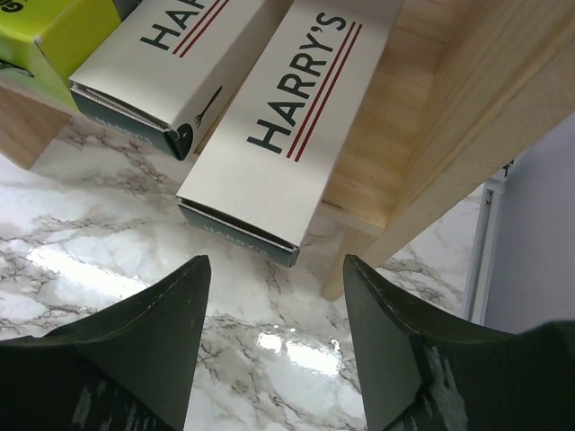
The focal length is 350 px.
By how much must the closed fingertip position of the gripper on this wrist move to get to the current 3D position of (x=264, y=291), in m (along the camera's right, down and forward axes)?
(-0.021, 0.060, 0.230)

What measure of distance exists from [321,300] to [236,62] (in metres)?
0.264

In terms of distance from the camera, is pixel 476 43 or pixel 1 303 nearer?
pixel 476 43

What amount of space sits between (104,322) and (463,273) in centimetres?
40.6

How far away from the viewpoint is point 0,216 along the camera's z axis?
1.269 ft

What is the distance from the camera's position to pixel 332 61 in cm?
18.0

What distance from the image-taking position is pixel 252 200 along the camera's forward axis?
0.480ft

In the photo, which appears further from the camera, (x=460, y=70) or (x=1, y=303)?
(x=1, y=303)

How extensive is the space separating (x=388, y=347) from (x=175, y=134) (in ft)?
0.443

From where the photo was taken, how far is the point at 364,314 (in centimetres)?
10.5

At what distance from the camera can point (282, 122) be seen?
16.2 cm

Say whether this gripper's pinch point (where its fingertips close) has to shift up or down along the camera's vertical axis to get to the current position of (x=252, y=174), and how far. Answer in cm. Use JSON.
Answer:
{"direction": "up", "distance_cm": 3.8}

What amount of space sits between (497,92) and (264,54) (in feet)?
0.380

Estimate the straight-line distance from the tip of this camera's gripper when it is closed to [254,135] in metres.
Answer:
0.058

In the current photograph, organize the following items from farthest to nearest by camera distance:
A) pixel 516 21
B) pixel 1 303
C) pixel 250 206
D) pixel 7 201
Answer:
pixel 7 201, pixel 1 303, pixel 250 206, pixel 516 21

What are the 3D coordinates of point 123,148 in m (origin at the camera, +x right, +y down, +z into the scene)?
(-0.204, -0.084, 0.429)

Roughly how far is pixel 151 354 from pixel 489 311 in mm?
433

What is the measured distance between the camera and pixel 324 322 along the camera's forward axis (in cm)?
37.1

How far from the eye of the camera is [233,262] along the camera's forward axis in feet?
1.271

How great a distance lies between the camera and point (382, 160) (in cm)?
19.8

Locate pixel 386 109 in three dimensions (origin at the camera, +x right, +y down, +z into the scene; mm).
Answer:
(58, -65, 211)

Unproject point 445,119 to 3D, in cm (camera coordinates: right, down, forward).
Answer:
(6.7, -4.2, 15.1)

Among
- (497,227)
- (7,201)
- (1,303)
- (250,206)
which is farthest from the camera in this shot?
(497,227)

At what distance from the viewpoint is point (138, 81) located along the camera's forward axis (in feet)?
0.541

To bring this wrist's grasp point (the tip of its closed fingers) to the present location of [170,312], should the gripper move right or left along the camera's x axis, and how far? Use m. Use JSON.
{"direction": "left", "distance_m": 0.027}

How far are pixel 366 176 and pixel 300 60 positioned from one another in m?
0.069

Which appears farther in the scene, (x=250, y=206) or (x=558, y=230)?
(x=558, y=230)
